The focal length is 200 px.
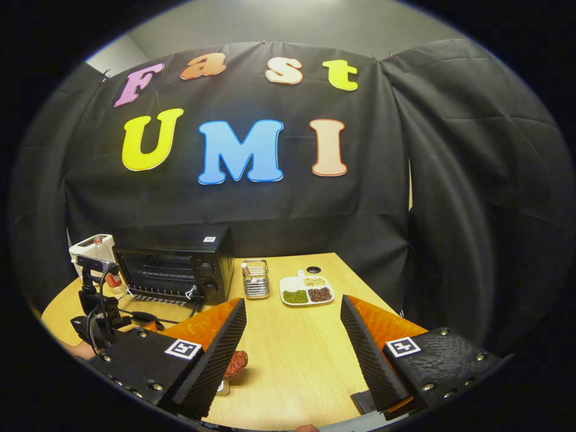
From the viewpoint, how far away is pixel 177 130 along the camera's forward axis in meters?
0.66

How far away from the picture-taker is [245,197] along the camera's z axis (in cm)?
77.6

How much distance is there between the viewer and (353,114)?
77.8 centimetres

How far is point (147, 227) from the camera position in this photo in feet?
2.36

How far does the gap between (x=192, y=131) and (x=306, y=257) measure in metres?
0.79

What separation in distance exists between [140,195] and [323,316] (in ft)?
2.94

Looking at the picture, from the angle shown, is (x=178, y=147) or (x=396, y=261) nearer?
(x=178, y=147)

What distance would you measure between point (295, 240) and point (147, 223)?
2.286 ft

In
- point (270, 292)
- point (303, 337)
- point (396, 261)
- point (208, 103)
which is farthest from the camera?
point (396, 261)

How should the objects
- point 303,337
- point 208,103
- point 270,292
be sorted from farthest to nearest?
point 208,103 → point 270,292 → point 303,337

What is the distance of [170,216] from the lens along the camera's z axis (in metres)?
0.73

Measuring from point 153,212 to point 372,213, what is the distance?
3.319ft

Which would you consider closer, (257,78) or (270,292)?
(270,292)

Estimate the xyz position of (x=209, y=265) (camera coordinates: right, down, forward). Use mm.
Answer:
(-189, 134, 424)

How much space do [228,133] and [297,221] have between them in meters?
0.52

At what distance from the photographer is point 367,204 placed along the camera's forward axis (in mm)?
842

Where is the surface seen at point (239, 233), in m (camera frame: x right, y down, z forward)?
(-0.205, 0.084, 0.795)

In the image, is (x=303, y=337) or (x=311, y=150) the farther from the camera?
(x=311, y=150)

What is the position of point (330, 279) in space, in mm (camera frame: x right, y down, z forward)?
(142, 243, 606)

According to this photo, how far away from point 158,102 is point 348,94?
93.3 cm

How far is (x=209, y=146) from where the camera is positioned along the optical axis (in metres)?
0.71

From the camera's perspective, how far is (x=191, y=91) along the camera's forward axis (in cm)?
63.1

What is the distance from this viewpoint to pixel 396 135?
0.78 metres
